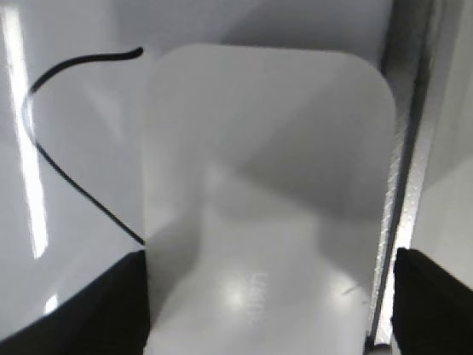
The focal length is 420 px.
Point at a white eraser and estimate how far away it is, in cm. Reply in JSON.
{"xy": [265, 171], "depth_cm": 10.2}
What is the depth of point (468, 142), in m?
0.14
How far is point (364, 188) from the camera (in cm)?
10.2
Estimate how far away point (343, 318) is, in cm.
11.4
